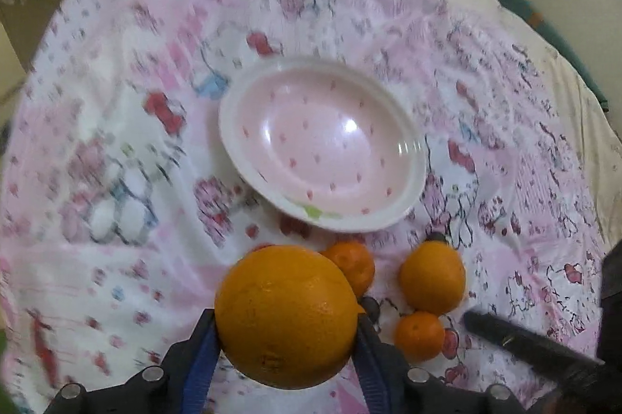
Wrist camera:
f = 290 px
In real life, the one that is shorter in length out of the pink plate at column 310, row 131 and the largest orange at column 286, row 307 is the largest orange.
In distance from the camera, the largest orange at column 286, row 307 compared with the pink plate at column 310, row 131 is closer.
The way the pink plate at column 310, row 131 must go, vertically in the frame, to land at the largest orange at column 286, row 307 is down.
